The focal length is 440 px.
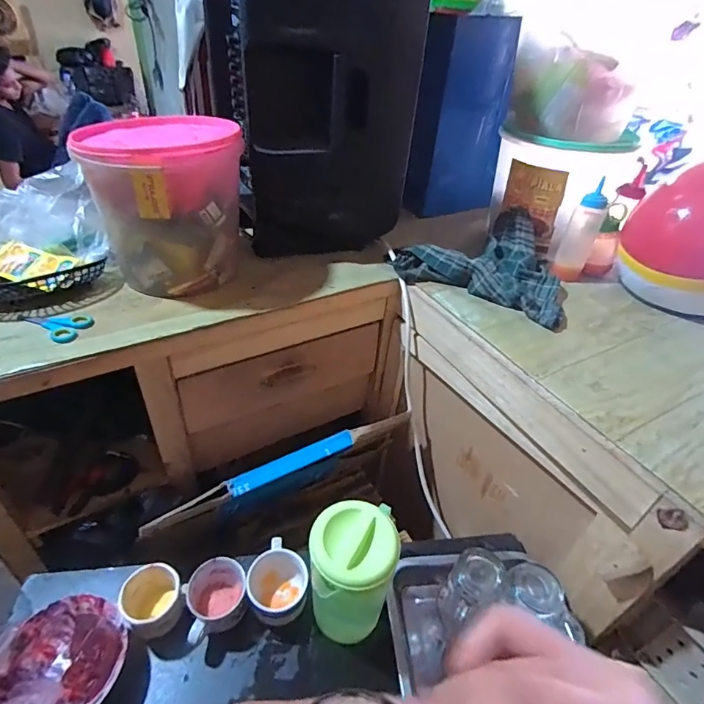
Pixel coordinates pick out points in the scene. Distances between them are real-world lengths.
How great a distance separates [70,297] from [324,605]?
2.116 feet

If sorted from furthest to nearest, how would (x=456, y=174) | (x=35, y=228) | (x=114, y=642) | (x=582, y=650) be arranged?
(x=456, y=174) > (x=35, y=228) > (x=114, y=642) > (x=582, y=650)

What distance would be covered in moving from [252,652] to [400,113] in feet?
2.897

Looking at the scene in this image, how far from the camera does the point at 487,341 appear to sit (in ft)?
2.339

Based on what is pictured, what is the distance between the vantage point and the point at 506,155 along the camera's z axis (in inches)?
37.38

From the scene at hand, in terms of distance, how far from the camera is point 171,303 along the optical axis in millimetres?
732

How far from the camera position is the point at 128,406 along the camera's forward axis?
89.1cm

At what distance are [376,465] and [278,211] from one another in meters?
0.645

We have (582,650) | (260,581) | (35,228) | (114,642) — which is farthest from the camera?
(35,228)

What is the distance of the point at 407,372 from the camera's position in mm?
927

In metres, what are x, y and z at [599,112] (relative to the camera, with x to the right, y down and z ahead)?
(0.441, -0.427, 0.799)

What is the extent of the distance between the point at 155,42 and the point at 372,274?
3.506 feet

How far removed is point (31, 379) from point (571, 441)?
749 mm

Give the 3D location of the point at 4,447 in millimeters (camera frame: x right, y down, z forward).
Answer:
(-693, 190, 866)

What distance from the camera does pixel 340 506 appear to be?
586 mm

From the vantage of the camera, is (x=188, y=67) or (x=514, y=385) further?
(x=188, y=67)

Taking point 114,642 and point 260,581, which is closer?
point 114,642

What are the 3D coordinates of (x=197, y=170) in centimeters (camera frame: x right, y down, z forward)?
(-23.1, -27.0, 64.8)

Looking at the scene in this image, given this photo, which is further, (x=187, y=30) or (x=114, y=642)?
(x=187, y=30)

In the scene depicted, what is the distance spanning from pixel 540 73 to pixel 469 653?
2.946ft

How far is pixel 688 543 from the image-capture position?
0.514 m

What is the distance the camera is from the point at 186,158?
62.3 cm

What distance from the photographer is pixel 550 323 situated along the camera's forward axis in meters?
0.754
